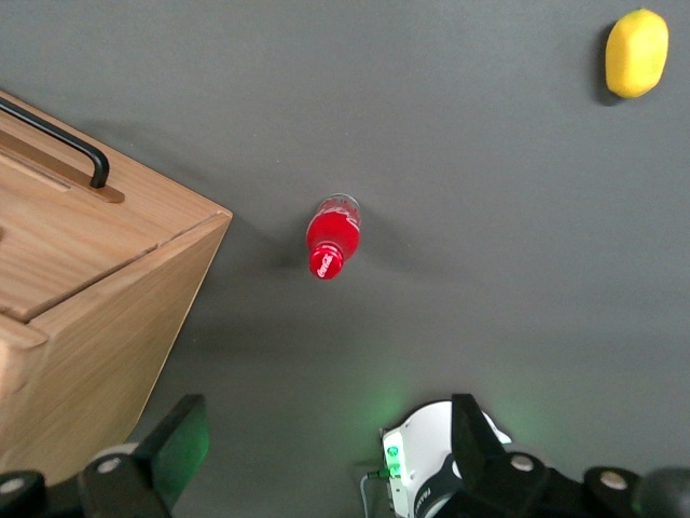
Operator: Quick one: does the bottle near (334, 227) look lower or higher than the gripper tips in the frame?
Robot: In the frame, the bottle near (334, 227) appears higher than the gripper tips.
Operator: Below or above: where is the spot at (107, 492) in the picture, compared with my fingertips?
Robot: The spot at (107, 492) appears below the fingertips in the picture.
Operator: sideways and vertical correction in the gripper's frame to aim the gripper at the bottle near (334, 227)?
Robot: Move 6mm left and 53mm up.
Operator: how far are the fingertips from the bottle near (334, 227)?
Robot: It measures 244mm.
